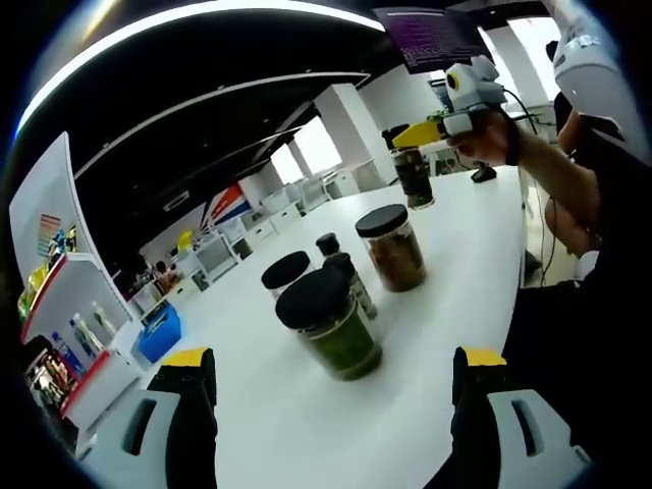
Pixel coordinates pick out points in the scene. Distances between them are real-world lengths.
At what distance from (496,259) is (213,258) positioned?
97.77 inches

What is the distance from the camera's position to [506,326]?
0.177 m

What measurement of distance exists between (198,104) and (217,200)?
4204 millimetres

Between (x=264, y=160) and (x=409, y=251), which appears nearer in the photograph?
(x=409, y=251)

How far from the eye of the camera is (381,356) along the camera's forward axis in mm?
246

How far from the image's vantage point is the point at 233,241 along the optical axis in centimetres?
231.0

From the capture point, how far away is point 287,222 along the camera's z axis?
8.881 feet

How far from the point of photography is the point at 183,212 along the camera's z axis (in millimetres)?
5685

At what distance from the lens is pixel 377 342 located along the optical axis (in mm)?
271

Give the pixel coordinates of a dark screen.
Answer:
(433, 39)

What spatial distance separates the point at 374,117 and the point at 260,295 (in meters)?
5.534

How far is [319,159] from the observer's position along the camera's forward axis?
5.520 m

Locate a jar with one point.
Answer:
(285, 273)

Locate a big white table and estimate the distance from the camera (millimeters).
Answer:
(448, 306), 259 millimeters

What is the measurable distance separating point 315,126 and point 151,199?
447.9cm

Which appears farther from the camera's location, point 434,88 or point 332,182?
point 332,182

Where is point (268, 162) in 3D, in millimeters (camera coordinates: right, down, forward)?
(-2054, -2714, 6193)

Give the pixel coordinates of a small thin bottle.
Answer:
(346,273)

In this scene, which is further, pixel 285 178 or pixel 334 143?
pixel 285 178

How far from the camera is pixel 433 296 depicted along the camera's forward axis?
0.289m

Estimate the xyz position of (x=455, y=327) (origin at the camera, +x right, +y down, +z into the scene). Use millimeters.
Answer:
(152, 98, 223)
